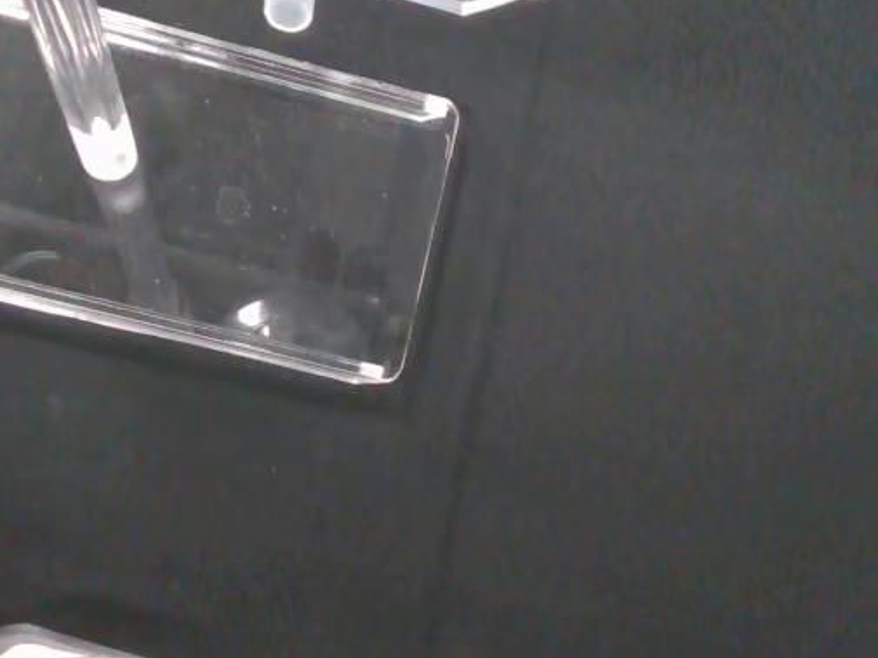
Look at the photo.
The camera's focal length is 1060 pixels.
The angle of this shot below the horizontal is 71°.
